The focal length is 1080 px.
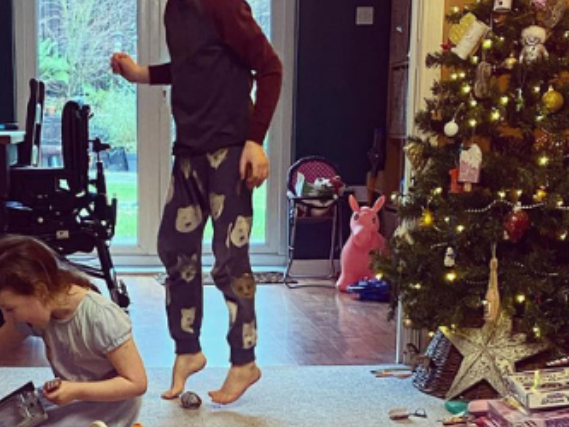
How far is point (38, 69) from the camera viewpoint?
22.0 ft

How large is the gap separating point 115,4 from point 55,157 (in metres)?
1.05

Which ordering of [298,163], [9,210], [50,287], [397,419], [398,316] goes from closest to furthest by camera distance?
[50,287] < [397,419] < [398,316] < [9,210] < [298,163]

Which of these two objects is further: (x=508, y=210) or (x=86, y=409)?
(x=508, y=210)

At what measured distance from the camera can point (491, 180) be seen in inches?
142

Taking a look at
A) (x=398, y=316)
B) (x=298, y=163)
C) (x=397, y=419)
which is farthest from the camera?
(x=298, y=163)

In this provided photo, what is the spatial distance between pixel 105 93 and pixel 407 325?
3.62m

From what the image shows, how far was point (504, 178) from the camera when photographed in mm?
3556

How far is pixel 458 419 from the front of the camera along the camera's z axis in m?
3.25

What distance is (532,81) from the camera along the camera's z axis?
11.8 feet

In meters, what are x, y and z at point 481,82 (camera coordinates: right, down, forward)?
(0.62, -0.41, 3.58)

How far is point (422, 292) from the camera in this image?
3.63m

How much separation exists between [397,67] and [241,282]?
346 cm

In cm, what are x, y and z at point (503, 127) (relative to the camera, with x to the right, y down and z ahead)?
(69, -27, 362)

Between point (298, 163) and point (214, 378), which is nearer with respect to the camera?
point (214, 378)

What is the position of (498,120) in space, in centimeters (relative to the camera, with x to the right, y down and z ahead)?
(66, -29, 355)

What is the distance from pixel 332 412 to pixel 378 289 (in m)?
2.38

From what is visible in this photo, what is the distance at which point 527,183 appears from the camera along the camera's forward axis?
11.4 ft

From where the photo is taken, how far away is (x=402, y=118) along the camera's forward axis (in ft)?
20.7

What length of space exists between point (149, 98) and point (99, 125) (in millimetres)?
387

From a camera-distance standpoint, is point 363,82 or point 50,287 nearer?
point 50,287

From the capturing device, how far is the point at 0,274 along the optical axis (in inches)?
101

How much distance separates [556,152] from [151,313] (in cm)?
228
